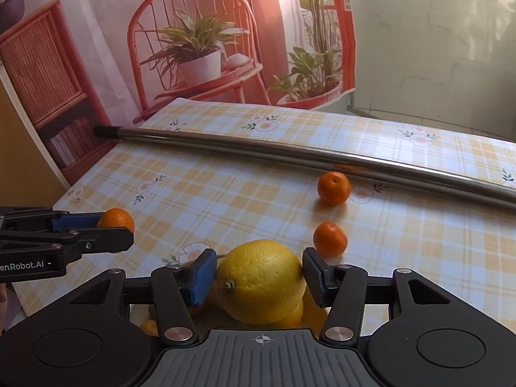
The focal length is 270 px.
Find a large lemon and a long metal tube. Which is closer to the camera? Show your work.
Large lemon: at (258, 286), depth ≈ 12.1 cm
Long metal tube: at (419, 177), depth ≈ 28.9 cm
Depths: 12.1 < 28.9
Closer to the camera: large lemon
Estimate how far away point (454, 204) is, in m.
0.273
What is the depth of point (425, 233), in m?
0.258
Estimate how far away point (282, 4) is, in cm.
77.5
